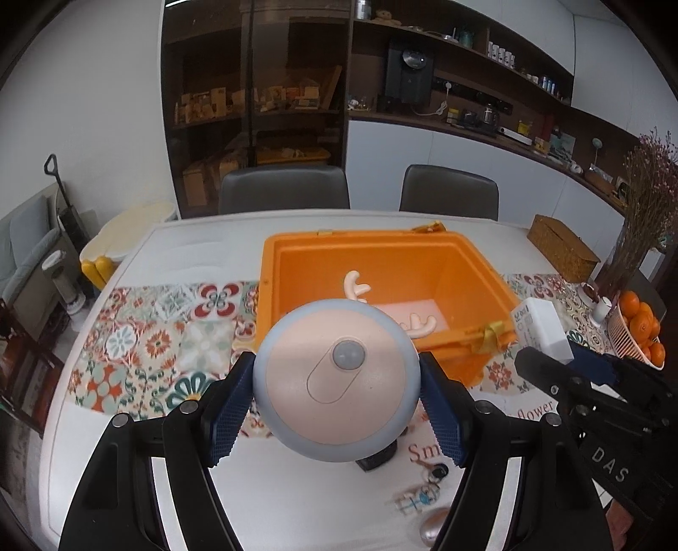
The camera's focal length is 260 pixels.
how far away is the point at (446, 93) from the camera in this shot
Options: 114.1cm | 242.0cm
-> 114.1cm
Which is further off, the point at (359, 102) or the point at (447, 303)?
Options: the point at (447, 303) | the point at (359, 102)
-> the point at (359, 102)
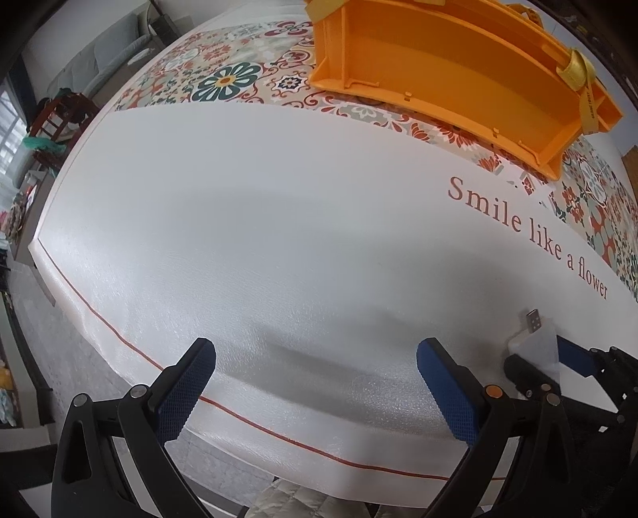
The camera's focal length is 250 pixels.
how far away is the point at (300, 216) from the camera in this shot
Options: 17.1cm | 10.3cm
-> 17.1cm
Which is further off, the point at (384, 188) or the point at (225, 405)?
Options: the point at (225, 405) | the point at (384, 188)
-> the point at (384, 188)
